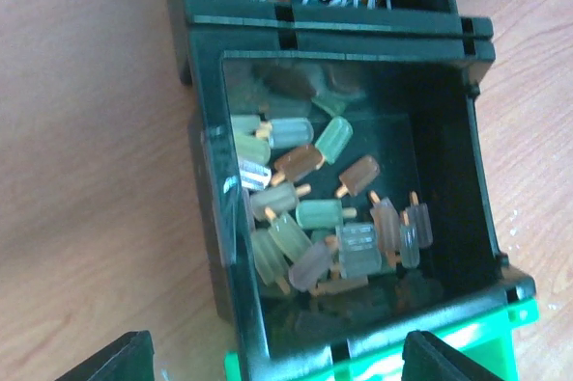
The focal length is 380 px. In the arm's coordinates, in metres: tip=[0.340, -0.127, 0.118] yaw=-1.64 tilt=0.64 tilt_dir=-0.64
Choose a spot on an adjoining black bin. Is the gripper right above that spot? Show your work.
Adjoining black bin: pixel (412, 121)
Spot straight below the gripper: (247, 334)
Error right in the picture ≈ 0.135 m
Error up in the picture ≈ 0.113 m
Picture right, in the arm's axes = (cos(yaw), sin(yaw)) = (cos(-1.64), sin(-1.64)) = (-0.069, -0.998)
Picture up, in the arm's axes = (-sin(yaw), cos(yaw)) = (0.998, -0.069)
Move = error right × picture right + error up × picture up = 0.135 × (-0.069, -0.998) + 0.113 × (0.998, -0.069) = (0.103, -0.143) m
New position = tip + move = (0.340, -0.127) + (0.103, -0.143) = (0.443, -0.270) m
Length of the move = √(0.103² + (-0.143)²) = 0.176 m
Lined up (within 0.02 m)? 0.176 ≥ 0.02, so no
